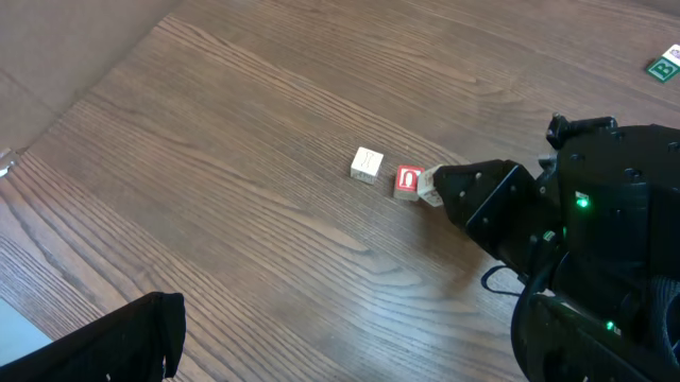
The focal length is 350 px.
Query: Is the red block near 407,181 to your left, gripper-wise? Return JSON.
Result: {"answer": false}
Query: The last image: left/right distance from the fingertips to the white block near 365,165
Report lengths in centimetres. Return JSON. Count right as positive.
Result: {"right_cm": 2.9}
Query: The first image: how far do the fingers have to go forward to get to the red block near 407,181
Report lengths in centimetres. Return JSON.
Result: {"answer_cm": 28.3}
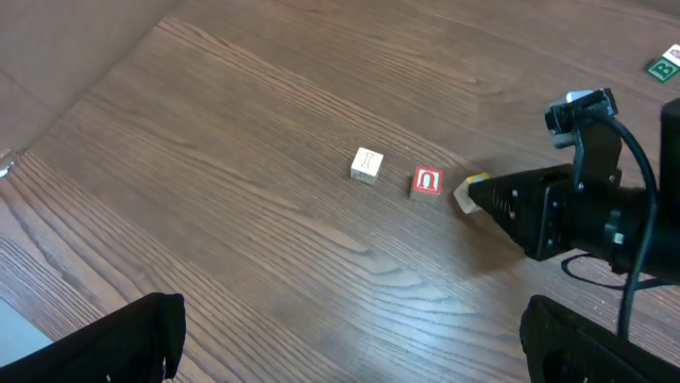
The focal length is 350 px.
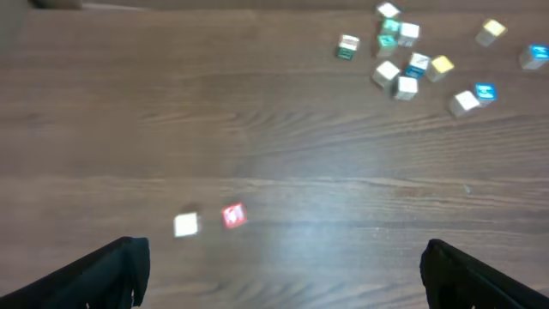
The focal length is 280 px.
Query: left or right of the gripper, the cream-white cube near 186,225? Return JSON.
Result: {"answer": "left"}
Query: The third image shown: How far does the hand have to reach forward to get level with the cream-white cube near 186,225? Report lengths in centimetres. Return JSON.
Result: {"answer_cm": 25.2}
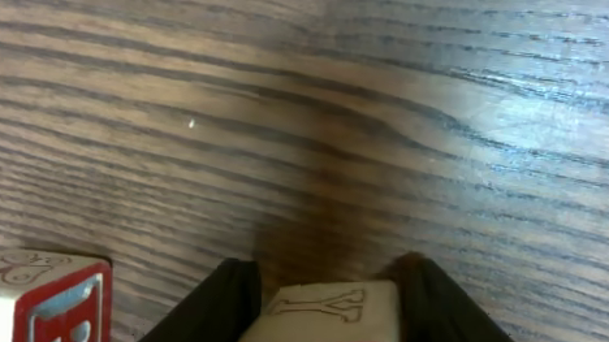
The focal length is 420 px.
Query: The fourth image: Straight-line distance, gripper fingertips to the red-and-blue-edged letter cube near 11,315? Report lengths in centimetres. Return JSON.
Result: {"answer_cm": 6.2}
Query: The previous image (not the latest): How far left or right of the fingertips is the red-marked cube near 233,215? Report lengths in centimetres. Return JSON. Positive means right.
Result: {"right_cm": -6.2}
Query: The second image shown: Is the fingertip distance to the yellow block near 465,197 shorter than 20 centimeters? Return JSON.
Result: {"answer": false}
